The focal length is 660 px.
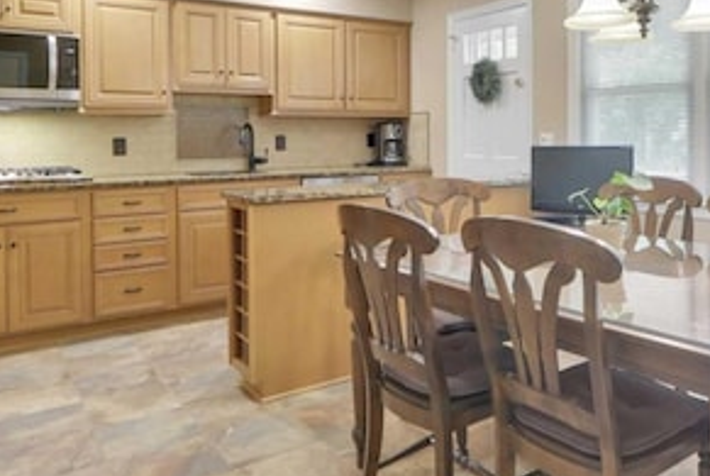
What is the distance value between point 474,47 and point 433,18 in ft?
2.14

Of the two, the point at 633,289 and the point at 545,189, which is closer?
the point at 633,289

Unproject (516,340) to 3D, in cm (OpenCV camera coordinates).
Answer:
(41, 25, 162)

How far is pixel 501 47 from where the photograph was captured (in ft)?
15.0

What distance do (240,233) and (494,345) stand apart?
1901 mm

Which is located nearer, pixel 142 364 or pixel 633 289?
pixel 633 289

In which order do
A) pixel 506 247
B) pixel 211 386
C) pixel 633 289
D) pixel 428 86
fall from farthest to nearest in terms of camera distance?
1. pixel 428 86
2. pixel 211 386
3. pixel 633 289
4. pixel 506 247

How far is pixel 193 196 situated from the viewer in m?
4.65

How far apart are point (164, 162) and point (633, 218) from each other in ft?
11.8

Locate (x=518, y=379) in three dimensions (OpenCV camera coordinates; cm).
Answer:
(43, 35, 168)

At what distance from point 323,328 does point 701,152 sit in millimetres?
2175

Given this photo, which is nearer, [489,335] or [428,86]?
[489,335]

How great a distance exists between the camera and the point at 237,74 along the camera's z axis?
4.96 meters

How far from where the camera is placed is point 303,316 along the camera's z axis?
130 inches

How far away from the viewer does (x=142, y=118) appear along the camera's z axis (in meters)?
5.03

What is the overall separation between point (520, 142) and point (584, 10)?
91.5 inches

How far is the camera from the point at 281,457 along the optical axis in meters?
2.74

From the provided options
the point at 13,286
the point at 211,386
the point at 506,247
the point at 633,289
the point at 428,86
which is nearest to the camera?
the point at 506,247

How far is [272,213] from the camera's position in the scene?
3129 millimetres

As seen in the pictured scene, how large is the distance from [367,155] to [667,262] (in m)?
3.96

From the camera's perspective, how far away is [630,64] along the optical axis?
3.60 m

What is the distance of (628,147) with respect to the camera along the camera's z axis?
11.4 feet

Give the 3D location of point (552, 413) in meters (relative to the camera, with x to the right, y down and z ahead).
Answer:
(0.48, 0.41, 1.58)
